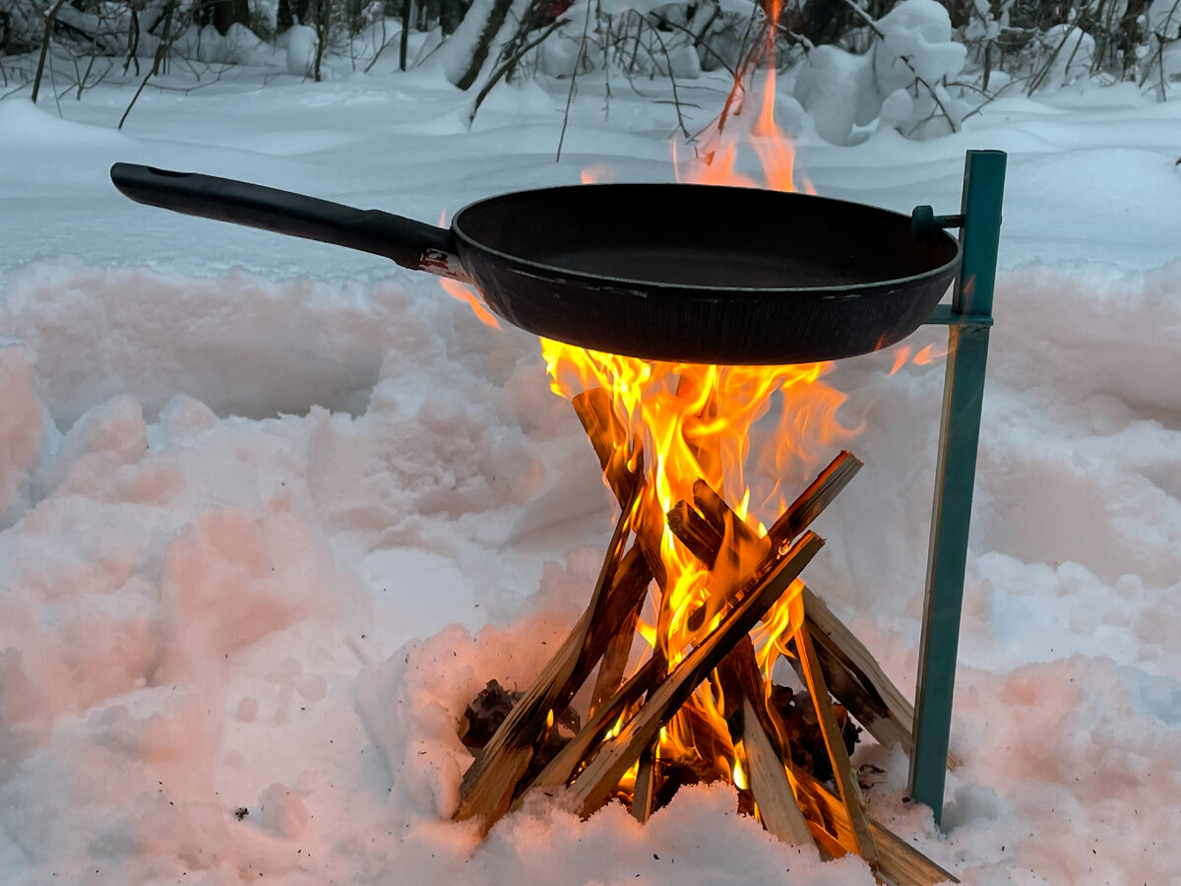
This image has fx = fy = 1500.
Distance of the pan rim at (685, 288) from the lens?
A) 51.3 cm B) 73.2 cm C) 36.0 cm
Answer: B) 73.2 cm
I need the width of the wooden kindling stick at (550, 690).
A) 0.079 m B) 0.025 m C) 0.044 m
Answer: B) 0.025 m
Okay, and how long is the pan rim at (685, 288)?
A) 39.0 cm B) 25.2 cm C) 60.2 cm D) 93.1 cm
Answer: B) 25.2 cm
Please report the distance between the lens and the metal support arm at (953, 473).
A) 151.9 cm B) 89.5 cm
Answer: B) 89.5 cm
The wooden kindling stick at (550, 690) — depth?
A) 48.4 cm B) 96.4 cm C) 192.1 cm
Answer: B) 96.4 cm
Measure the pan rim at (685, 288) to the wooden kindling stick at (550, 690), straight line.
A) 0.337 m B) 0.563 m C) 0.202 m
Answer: A) 0.337 m
